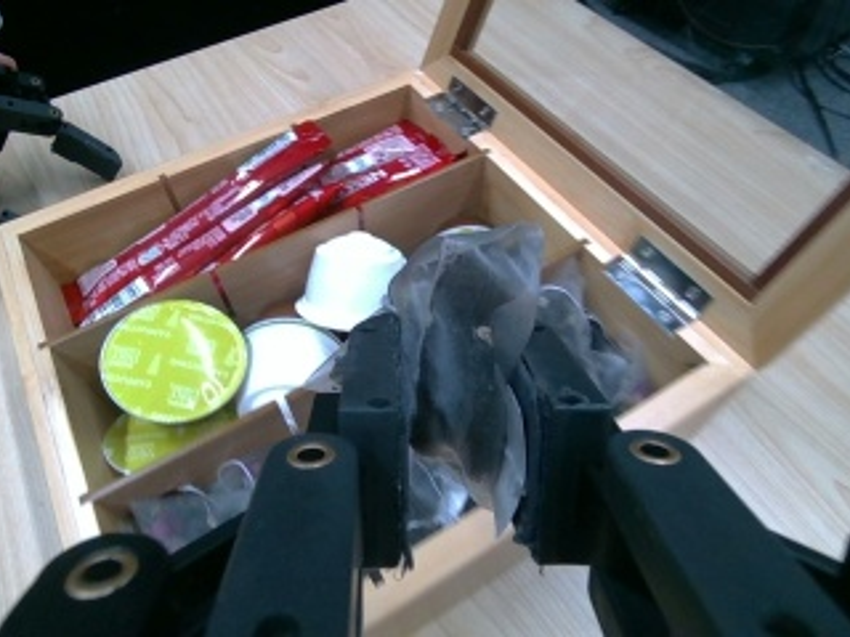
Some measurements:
(1) In the real world, how wide is the lid located at column 173, row 362, in centimeters? Digits only.
Solution: 5.3
(2) How far back from the lens is the lid located at column 173, row 362, in centimeters? Digits only.
Solution: 21.9
(3) distance camera the cup located at column 357, row 261
Use centimeters. Digits only.
Solution: 23.7
